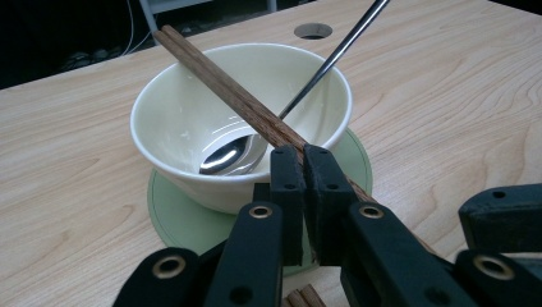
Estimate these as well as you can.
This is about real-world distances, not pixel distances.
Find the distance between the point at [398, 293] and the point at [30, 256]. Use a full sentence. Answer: The point at [398, 293] and the point at [30, 256] are 22.1 centimetres apart.
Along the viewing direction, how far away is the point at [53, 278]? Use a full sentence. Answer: From where the picture was taken, the point at [53, 278] is about 16.3 centimetres away.
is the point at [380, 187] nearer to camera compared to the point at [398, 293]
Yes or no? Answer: No.
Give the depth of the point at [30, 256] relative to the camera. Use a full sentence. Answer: In this image, the depth of the point at [30, 256] is roughly 17.4 centimetres.
